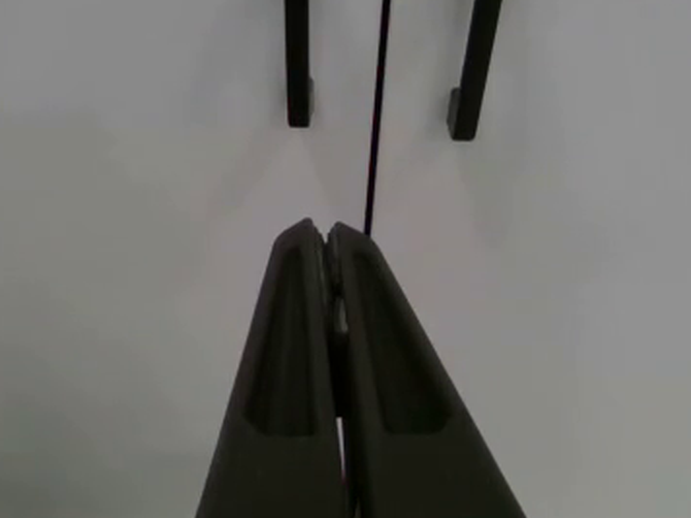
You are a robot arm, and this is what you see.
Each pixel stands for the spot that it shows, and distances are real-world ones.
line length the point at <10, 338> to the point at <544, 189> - 36.8 cm.
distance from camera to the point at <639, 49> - 29.0 cm.
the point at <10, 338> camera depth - 43.5 cm.
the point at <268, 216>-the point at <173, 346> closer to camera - The point at <268, 216>.
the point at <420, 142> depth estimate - 32.1 cm.
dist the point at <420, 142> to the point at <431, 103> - 2.1 cm.
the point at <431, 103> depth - 30.7 cm.
